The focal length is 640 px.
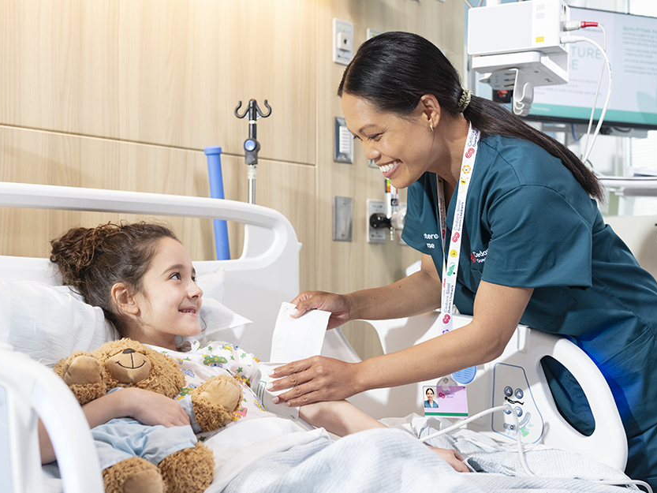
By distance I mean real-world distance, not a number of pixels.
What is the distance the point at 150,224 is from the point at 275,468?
30.0 inches

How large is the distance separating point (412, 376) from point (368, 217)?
125 centimetres

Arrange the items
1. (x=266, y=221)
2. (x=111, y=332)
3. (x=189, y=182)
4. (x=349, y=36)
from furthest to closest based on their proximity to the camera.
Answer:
(x=349, y=36)
(x=189, y=182)
(x=266, y=221)
(x=111, y=332)

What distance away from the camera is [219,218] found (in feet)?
5.06

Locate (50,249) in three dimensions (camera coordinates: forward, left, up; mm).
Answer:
(1682, 737, -8)

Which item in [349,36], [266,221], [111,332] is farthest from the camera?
[349,36]

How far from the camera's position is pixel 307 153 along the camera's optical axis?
2206 mm

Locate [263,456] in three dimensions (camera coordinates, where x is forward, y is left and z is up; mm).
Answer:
(872, 89, -287)

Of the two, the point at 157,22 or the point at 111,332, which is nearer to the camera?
the point at 111,332

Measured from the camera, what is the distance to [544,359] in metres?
1.37

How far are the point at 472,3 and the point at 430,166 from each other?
1694 mm

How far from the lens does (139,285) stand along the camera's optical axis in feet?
4.24

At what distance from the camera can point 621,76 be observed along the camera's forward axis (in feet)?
8.55

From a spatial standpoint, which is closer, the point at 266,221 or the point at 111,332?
the point at 111,332

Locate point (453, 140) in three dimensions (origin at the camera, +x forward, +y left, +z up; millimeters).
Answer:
(1346, -263, 223)

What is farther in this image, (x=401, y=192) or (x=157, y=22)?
(x=401, y=192)

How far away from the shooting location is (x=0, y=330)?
1082 millimetres

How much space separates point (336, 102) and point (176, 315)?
1259mm

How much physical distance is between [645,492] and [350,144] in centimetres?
149

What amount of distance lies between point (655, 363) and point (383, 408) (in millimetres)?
646

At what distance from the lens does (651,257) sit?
6.88 ft

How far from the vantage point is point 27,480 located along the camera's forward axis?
2.00 feet

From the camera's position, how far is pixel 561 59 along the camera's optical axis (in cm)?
193
